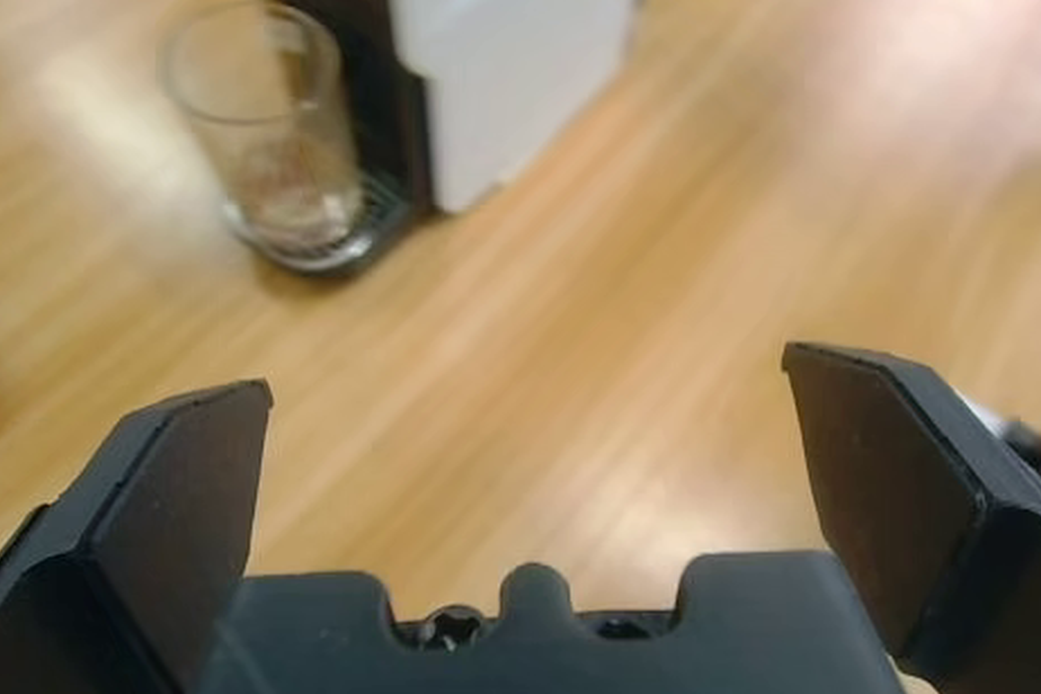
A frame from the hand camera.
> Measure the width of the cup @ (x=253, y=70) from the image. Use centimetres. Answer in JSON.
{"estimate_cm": 6.4}
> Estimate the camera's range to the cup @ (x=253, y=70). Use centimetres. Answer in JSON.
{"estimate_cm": 31.8}
